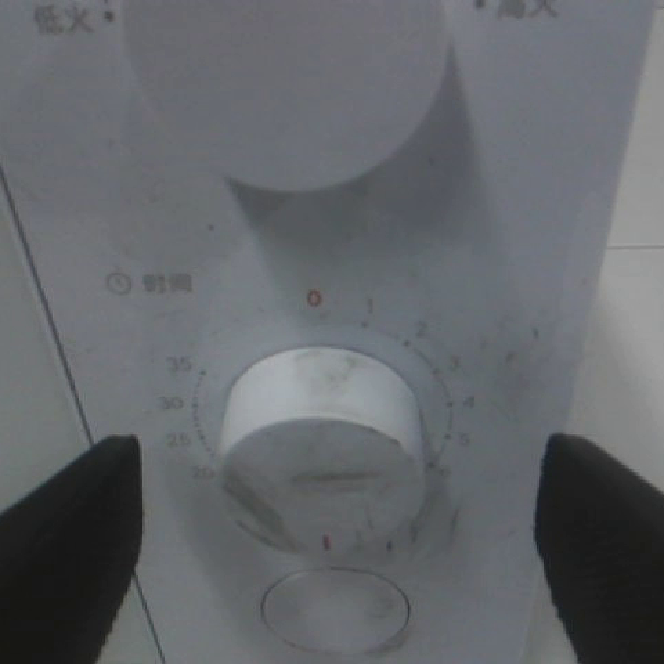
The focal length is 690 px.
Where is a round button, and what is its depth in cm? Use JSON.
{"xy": [334, 607], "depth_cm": 16.9}
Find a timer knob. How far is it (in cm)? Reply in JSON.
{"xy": [323, 421], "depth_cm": 11.3}
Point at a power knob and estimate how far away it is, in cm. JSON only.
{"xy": [287, 82], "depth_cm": 8.3}
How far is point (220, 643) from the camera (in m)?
0.180
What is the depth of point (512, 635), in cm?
17.5
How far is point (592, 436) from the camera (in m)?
0.278
